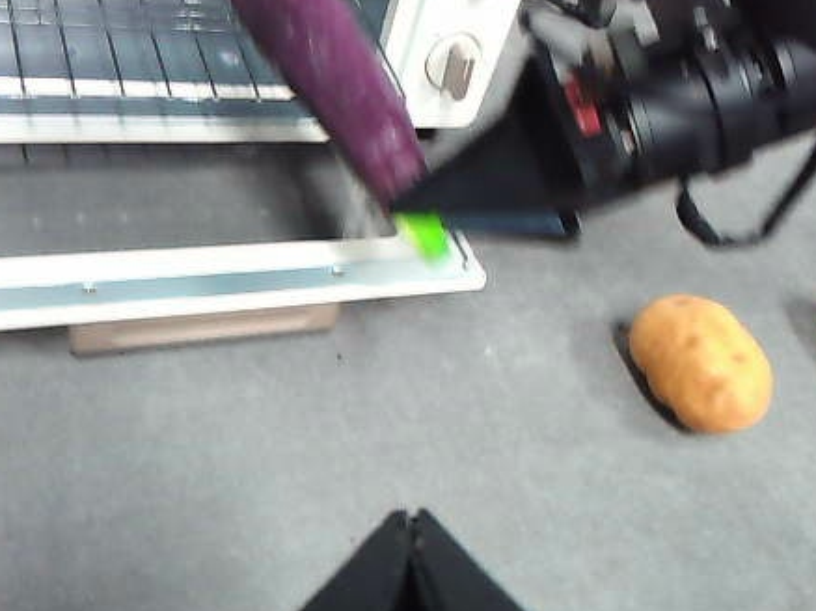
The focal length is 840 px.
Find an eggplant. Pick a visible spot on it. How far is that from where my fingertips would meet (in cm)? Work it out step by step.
Where the fingertips would meet: pixel (415, 571), depth ≈ 12.3 cm
Eggplant: pixel (330, 71), depth ≈ 36.7 cm
Forward = object depth − fingertip depth = 36.7 − 12.3 = 24.4 cm
Right of the fingertips ≈ -3.5 cm
Down from the fingertips ≈ -15.8 cm
Straight-line distance = √(forward² + right² + down²) = √(24.4² + (-3.5)² + (-15.8)²) = 29.3 cm
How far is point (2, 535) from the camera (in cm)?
35.8
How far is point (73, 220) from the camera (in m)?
0.477
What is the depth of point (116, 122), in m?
0.485
